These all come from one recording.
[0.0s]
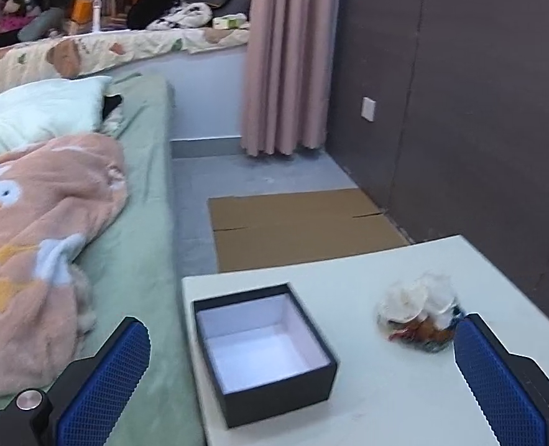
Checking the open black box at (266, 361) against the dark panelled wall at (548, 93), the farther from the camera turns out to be the dark panelled wall.
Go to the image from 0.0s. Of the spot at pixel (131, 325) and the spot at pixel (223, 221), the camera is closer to the spot at pixel (131, 325).
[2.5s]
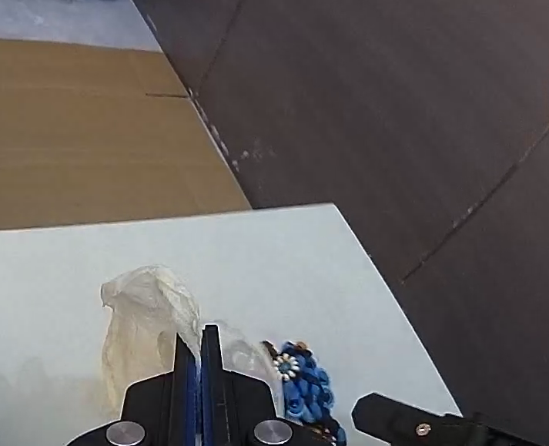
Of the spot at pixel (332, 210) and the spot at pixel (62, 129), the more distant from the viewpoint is the spot at pixel (62, 129).
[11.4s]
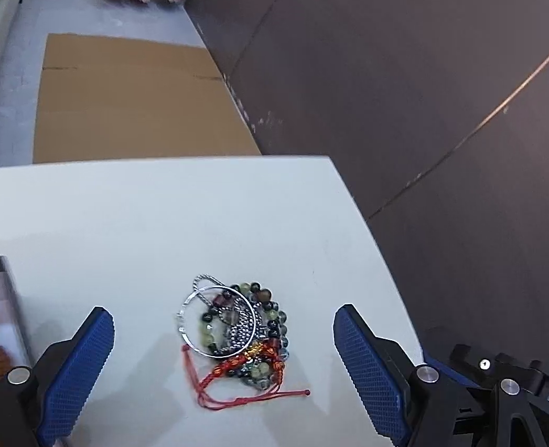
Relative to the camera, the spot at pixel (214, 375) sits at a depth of 18.6cm.
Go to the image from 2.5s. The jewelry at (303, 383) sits 24.8cm from the camera.
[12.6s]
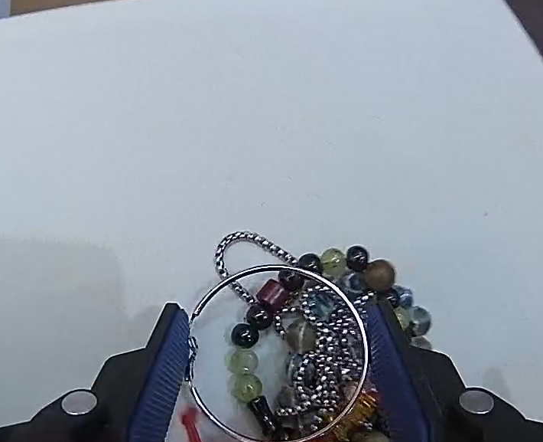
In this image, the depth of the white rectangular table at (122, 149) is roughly 14.8cm.
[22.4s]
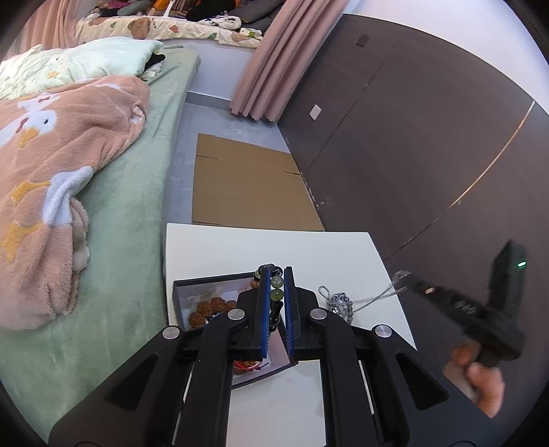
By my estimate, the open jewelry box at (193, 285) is 20.0cm from the camera.
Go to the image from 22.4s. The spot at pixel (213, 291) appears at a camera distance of 22.9cm.
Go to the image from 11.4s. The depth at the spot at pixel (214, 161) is 28.7cm.
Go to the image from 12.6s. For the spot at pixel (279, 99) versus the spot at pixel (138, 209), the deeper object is the spot at pixel (279, 99).
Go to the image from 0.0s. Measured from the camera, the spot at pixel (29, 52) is 144.5cm away.
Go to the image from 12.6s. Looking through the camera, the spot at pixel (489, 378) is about 15.6cm away.
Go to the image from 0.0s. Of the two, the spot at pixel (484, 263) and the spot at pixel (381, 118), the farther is the spot at pixel (381, 118).
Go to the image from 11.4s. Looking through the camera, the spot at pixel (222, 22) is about 114.6cm away.
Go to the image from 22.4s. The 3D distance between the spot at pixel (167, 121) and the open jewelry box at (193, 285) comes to 44.2cm.
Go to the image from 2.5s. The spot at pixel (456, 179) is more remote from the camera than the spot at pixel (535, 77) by 12.0cm.
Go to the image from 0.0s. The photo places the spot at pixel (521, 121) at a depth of 79.1cm.
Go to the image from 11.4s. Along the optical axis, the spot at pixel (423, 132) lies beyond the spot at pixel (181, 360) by 44.6cm.
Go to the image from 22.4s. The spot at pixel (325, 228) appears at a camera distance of 115.5cm.
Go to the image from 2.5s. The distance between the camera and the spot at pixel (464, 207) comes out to 70.6cm.
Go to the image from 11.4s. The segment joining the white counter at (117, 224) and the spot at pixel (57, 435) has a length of 17.5cm.
